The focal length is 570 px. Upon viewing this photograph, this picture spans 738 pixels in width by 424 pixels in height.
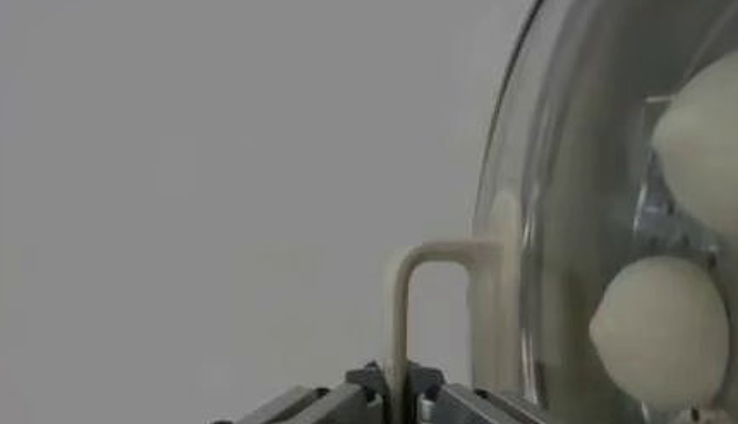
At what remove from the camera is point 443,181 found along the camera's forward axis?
0.530 meters

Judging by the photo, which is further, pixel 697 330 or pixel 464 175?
pixel 464 175

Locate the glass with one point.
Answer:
(539, 174)

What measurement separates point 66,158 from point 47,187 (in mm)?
33

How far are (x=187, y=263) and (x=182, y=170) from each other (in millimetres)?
87

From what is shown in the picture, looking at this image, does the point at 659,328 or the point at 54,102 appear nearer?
the point at 659,328

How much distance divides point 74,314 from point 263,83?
280 mm

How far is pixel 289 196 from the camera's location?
530 millimetres

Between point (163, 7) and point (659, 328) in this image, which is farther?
point (163, 7)

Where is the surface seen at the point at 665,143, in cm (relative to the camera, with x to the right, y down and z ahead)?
(13.4, -3.1, 25.7)

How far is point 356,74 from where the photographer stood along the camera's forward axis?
52.6cm

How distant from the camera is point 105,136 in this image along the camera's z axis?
21.07 inches

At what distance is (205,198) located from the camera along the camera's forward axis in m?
0.530

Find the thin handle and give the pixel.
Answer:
[399,297]

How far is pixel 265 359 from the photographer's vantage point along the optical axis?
1.709ft

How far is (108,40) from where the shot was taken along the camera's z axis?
53.7 cm

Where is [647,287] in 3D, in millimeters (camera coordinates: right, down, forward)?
(135, 37, 271)

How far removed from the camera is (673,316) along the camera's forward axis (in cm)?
26.2

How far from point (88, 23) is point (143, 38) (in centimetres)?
5.5
